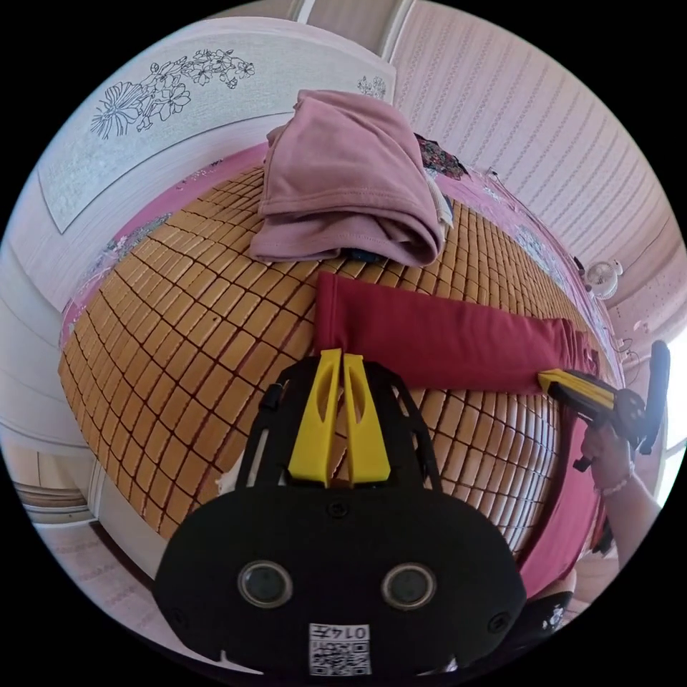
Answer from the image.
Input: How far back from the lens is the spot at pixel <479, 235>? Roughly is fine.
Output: Around 34 centimetres.
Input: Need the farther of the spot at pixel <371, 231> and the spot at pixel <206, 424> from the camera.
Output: It would be the spot at pixel <371, 231>.
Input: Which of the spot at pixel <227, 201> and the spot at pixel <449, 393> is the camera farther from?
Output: The spot at pixel <227, 201>, I'd say.
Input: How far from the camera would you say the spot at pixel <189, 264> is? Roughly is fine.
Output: Estimated at 18 centimetres.
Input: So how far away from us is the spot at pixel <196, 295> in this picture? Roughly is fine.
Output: 17 centimetres from the camera.
